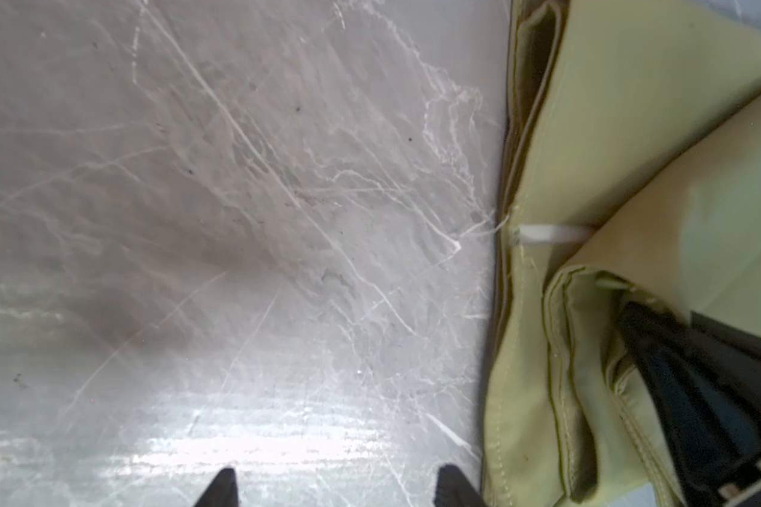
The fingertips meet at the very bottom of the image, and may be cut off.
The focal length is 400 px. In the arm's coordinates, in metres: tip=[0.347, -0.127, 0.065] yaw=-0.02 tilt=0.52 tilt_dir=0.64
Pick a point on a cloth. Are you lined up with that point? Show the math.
Cloth: at (669, 112)
Where the gripper would land: (284, 394)
Offset right in the picture ~ 0.188 m
Offset up in the picture ~ 0.099 m
Picture right, in the arm's axes = (cos(yaw), sin(yaw)) = (cos(-0.02), sin(-0.02)) = (1.000, -0.020)
Picture up, in the arm's axes = (-sin(yaw), cos(yaw)) = (0.020, 1.000)
Move = offset right * picture right + offset up * picture up = 0.188 * (1.000, -0.020) + 0.099 * (0.020, 1.000) = (0.190, 0.095) m
New position = tip + move = (0.347, -0.127) + (0.190, 0.095) = (0.537, -0.032) m
Distance to move = sqrt(0.190**2 + 0.095**2) = 0.212 m
Lined up (within 0.02 m)? 0.212 >= 0.02, so no
